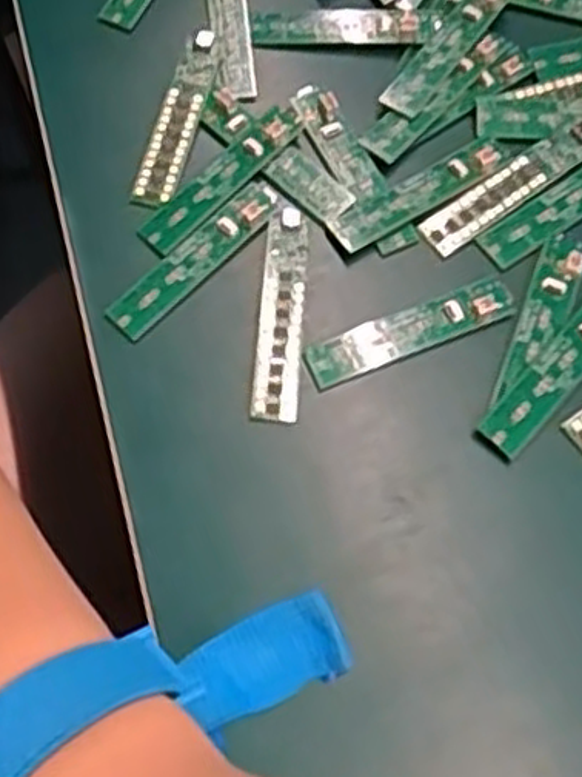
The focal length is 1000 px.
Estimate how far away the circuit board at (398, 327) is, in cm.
38.8
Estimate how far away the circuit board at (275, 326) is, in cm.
39.1
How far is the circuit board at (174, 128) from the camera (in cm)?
43.1
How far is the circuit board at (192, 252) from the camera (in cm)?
40.2
